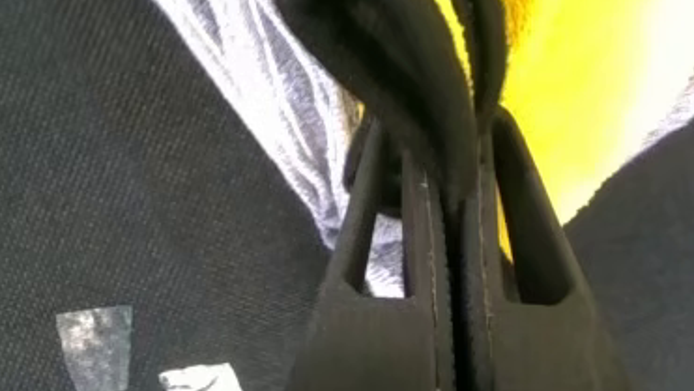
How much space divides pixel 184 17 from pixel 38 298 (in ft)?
0.29

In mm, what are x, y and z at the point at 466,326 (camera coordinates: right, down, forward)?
(17, 19, 86)

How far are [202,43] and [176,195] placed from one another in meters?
0.04

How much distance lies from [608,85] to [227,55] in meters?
0.09

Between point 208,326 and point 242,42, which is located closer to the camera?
point 242,42

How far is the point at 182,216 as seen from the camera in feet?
0.57

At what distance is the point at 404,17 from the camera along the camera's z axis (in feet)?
0.28

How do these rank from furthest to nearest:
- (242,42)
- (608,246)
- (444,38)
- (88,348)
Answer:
(608,246)
(88,348)
(242,42)
(444,38)

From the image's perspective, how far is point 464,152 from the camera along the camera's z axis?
0.319 feet

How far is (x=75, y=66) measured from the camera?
0.528ft

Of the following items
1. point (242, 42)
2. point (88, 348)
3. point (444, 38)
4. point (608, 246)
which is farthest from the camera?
point (608, 246)

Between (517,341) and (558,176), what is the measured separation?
0.07m

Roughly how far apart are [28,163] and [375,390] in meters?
0.13

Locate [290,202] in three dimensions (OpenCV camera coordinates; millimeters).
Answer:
(-16, 2, 180)

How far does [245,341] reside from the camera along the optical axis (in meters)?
0.19

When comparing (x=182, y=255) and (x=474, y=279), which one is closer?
(x=474, y=279)

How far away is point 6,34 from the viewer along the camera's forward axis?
0.16 metres

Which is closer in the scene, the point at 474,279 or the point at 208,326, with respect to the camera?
the point at 474,279

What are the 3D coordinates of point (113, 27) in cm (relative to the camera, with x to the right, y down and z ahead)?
(-6.2, -4.5, 16.1)

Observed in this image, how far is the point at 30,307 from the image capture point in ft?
0.56

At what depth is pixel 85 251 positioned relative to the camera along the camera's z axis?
171 millimetres

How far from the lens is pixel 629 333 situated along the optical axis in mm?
216
